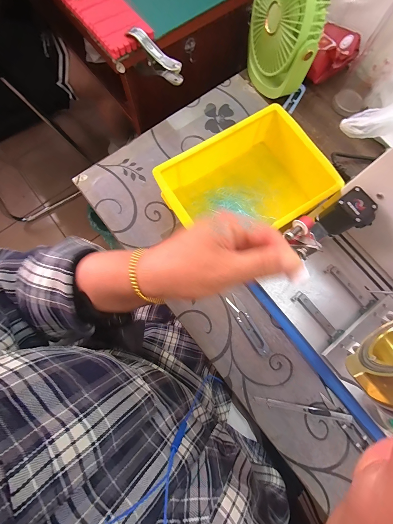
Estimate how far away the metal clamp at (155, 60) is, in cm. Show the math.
Edge pixels: (126, 33), (183, 82)
Physical span parallel to the image plane ≈ 12.4 cm
Span in pixels = √((183 − 126)² + (82 − 33)²) = 75 px
Focal length ≈ 230 px
Depth = focal length × physical span ÷ span in pixels = 230 × 12.4 ÷ 75 = 38.0 cm
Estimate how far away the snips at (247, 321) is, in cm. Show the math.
Edge pixels: (228, 294), (266, 356)
Physical span parallel to the image plane ≈ 11.6 cm
Span in pixels = √((266 − 228)² + (356 − 294)²) = 73 px
Depth = focal length × physical span ÷ span in pixels = 230 × 11.6 ÷ 73 = 36.5 cm
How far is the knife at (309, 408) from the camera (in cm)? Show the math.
Edge pixels: (254, 399), (353, 418)
Physical span parallel to the image plane ≈ 15.2 cm
Span in pixels = √((353 − 254)² + (418 − 399)²) = 101 px
Depth = focal length × physical span ÷ span in pixels = 230 × 15.2 ÷ 101 = 34.6 cm
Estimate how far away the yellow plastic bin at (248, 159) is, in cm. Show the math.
Edge pixels: (178, 219), (316, 145)
Physical span parallel to the image plane ≈ 26.0 cm
Span in pixels = √((316 − 178)² + (219 − 145)²) = 157 px
Depth = focal length × physical span ÷ span in pixels = 230 × 26.0 ÷ 157 = 38.1 cm
